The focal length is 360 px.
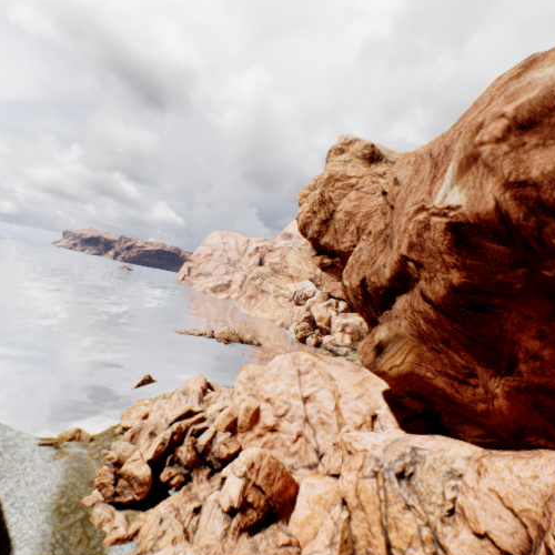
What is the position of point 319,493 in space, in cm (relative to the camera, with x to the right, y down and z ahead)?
(221, 1190, 1967)

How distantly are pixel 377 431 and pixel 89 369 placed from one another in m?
34.8

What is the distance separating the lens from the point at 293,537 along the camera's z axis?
59.6ft

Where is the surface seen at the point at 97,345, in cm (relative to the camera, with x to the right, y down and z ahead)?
(-2641, 999, 4948)

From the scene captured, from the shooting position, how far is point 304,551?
17759 mm

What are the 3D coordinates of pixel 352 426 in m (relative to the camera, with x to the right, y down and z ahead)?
(4.36, 8.91, 21.51)

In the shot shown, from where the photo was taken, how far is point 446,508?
46.9 ft

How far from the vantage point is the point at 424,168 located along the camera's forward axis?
15908 mm

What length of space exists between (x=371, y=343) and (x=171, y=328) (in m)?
58.2

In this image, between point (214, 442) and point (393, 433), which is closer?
point (393, 433)

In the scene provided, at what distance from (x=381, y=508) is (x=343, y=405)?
21.4 ft

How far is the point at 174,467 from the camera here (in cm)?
2301

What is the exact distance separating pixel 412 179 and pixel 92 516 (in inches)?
947

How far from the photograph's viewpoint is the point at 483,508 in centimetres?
1326

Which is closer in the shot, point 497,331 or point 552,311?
point 552,311

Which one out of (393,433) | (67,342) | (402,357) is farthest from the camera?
(67,342)

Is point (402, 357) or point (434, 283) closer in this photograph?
point (434, 283)

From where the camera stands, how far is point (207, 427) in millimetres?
25130

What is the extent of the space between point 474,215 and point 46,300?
79.3 meters

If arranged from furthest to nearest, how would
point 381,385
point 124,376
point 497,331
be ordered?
point 124,376 → point 381,385 → point 497,331

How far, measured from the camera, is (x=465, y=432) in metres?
15.8

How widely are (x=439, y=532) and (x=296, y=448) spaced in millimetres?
10794

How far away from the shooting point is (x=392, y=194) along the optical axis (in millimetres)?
20715
